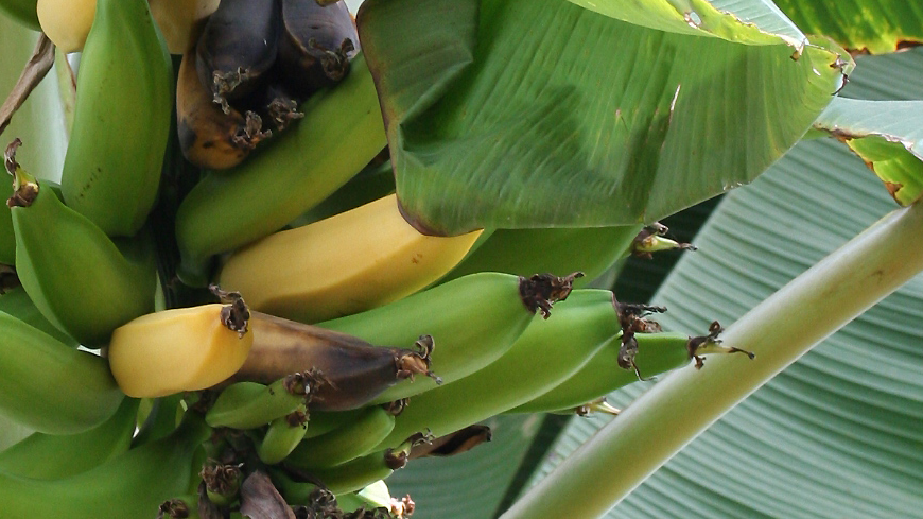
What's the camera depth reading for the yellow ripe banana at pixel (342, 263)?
42.3 inches

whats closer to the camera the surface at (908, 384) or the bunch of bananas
the bunch of bananas

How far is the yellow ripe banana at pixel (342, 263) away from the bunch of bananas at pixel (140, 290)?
3.3 inches

